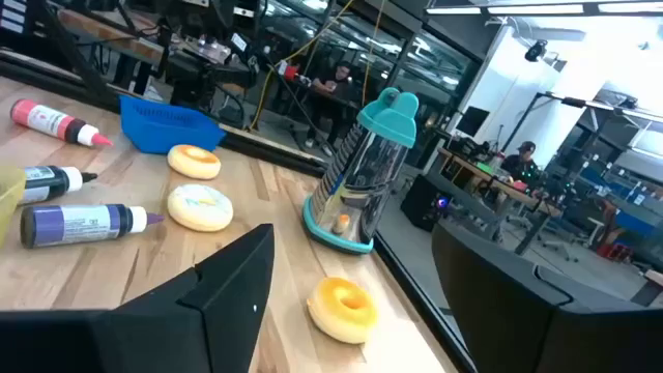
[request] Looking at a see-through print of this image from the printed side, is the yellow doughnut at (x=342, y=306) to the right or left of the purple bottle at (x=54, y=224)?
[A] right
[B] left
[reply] A
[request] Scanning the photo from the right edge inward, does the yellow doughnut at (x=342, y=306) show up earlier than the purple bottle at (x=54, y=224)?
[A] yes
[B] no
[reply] A
